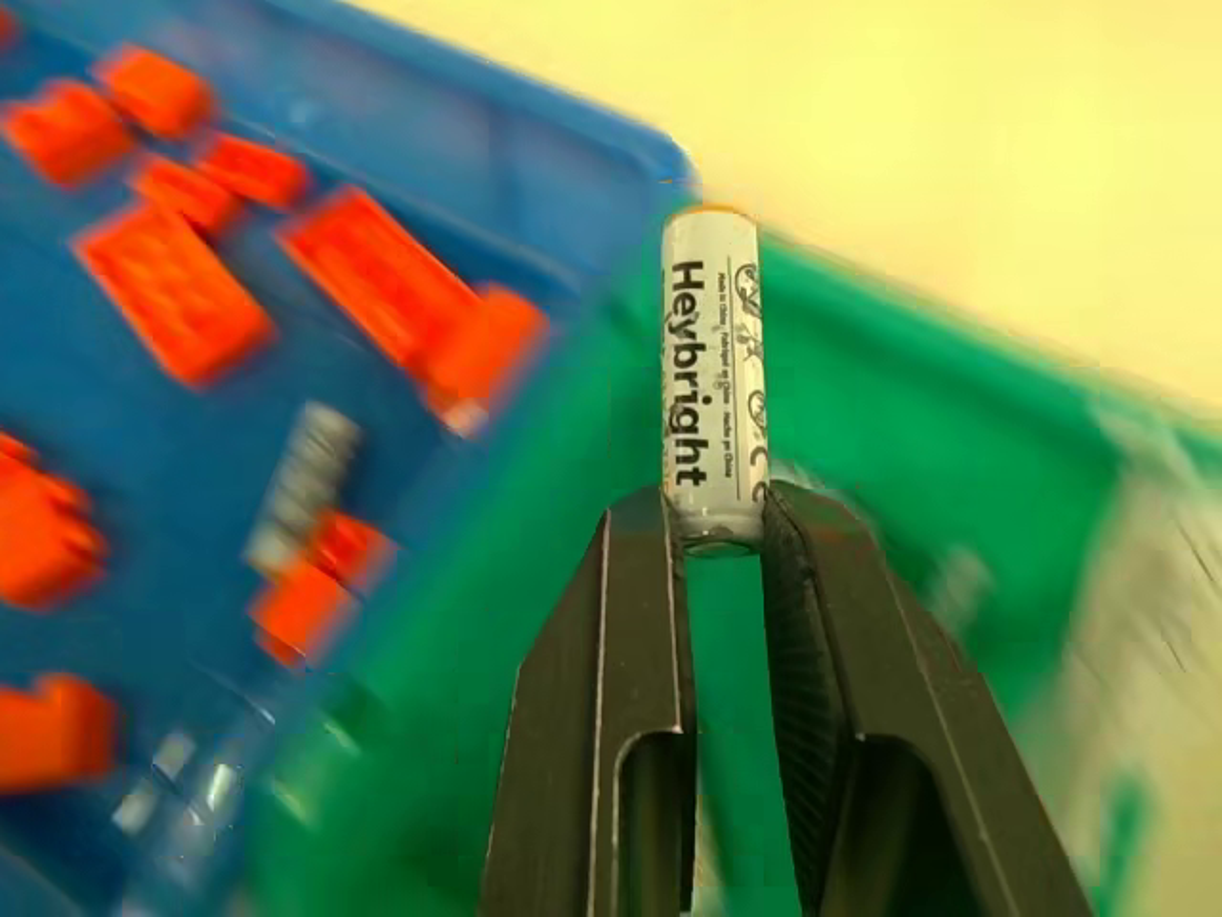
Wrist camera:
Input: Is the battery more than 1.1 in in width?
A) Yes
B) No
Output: B
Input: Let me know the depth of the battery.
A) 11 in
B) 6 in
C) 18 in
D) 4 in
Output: D
